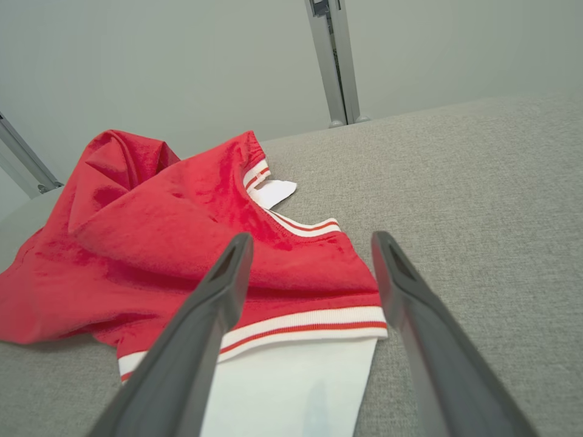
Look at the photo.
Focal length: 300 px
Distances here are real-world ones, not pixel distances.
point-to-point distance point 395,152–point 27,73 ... 1002 millimeters
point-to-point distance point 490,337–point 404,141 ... 221 millimeters
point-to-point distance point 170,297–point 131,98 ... 770 millimeters
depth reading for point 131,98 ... 795 millimeters
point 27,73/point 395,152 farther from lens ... Point 27,73
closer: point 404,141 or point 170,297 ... Point 170,297
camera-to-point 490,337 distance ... 147 millimeters
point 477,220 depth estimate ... 203 millimeters
